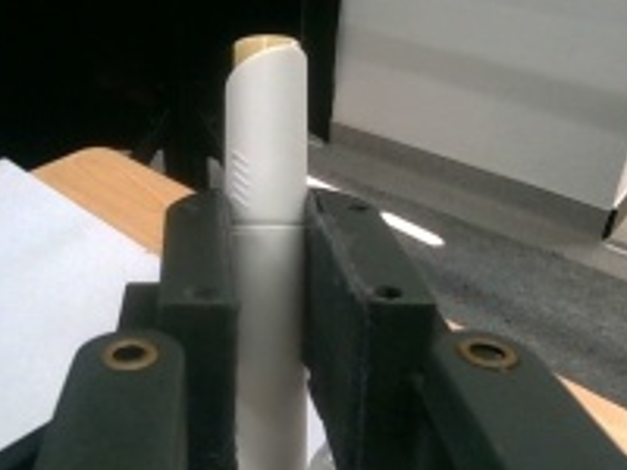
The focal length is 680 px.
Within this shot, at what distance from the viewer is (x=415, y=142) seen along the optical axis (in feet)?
5.974

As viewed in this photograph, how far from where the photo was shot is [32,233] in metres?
0.468

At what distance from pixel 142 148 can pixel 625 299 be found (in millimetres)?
1022

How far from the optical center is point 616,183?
158.0 cm

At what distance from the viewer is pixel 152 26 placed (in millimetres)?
1258

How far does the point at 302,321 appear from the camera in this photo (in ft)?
0.317

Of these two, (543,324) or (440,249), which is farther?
(440,249)

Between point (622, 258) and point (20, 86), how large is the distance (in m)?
1.294

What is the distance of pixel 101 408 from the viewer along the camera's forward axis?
6.0 cm

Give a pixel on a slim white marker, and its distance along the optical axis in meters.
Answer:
(264, 271), 0.095 meters

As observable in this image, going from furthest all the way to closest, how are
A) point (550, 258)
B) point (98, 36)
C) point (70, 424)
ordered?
point (550, 258) → point (98, 36) → point (70, 424)

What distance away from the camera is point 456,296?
57.69 inches

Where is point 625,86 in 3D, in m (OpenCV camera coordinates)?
(0.618, -0.302, 1.473)

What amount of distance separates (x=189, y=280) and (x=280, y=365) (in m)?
0.023

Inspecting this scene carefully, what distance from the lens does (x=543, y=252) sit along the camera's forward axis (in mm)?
1603

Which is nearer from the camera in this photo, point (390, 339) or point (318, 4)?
point (390, 339)

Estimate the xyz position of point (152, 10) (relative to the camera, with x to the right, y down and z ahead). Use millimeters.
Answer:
(-306, -425, 1244)

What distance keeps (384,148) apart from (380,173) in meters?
0.072
